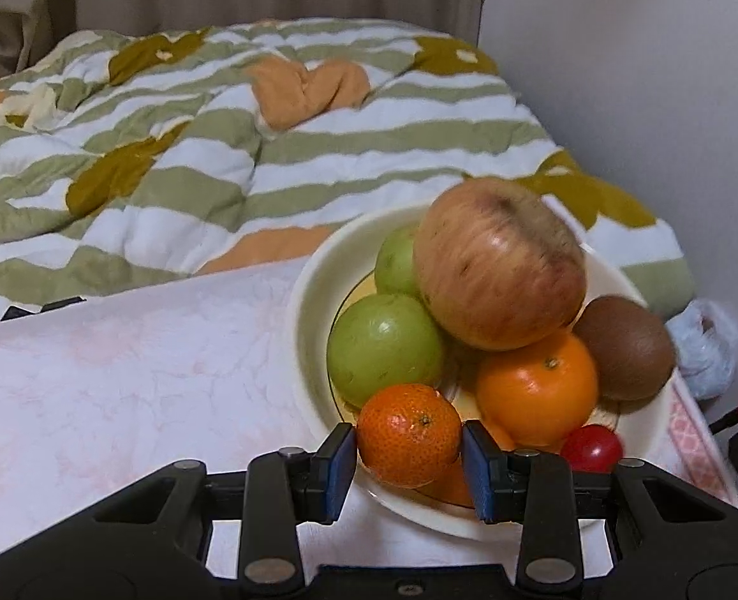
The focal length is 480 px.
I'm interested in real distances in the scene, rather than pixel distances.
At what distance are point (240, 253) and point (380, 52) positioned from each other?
1.931ft

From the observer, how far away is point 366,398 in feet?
0.667

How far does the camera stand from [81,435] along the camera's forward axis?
210 millimetres

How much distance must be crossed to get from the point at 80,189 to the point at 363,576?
27.24 inches

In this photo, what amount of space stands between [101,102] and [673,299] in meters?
0.984

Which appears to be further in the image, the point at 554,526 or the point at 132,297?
the point at 132,297

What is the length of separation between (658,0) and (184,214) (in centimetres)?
80.5

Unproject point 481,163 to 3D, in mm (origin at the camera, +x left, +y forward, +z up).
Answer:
(-167, 685, 207)

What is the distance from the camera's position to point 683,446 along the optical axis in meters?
0.218

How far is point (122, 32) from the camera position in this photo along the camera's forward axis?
1.015m

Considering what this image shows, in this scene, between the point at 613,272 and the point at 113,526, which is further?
the point at 613,272

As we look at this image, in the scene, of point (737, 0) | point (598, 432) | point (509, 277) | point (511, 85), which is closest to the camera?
point (509, 277)

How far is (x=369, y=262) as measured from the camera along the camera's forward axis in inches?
10.77

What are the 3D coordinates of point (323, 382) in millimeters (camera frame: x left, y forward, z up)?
(21, 220, -38)

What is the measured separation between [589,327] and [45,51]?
1359mm

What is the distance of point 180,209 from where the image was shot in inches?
20.63

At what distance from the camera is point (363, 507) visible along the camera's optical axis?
0.661ft

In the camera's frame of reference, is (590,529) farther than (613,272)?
No

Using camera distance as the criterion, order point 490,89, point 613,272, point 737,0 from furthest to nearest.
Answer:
point 490,89
point 737,0
point 613,272

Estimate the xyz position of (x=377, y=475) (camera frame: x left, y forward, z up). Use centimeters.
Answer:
(-0.2, 14.5, -5.5)

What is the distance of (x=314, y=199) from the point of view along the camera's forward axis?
607 mm

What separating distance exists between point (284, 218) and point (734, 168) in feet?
2.145

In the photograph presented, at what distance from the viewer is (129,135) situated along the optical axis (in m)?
0.679
